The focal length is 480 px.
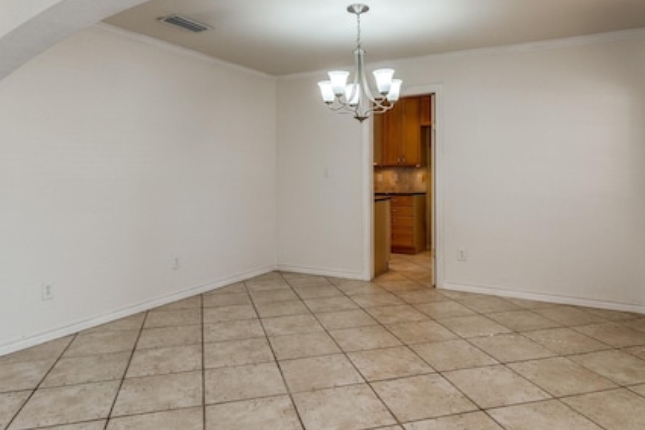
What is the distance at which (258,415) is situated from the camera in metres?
2.48

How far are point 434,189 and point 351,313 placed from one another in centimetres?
167

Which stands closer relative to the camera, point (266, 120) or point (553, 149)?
point (553, 149)

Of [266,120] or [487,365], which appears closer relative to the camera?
[487,365]

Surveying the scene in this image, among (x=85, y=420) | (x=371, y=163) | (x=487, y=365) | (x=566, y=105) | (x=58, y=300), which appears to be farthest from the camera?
(x=371, y=163)

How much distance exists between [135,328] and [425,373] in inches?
88.7

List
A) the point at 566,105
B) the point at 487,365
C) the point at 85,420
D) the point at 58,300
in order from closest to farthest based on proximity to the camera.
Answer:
the point at 85,420 → the point at 487,365 → the point at 58,300 → the point at 566,105

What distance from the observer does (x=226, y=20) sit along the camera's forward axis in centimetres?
363

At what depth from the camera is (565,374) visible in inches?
115

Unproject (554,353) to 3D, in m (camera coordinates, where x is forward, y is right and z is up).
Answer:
(3.27, 1.55, -0.92)

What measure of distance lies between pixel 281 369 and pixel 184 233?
2.11 meters

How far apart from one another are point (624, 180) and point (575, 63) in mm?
1117

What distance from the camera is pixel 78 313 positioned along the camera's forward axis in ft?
12.4

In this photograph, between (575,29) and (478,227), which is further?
(478,227)

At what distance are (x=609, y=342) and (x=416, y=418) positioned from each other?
1.86m

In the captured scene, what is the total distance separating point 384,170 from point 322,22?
4.36m

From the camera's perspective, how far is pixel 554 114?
14.3 feet

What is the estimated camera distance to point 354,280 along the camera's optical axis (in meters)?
5.44

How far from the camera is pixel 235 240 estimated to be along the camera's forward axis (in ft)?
17.5

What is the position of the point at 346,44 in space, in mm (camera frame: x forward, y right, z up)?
(4310, 223, 1565)

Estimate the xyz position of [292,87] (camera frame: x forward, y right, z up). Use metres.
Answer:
(5.69, -0.37, 1.54)

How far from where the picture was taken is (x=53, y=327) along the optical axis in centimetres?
359

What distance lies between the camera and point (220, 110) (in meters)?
5.04
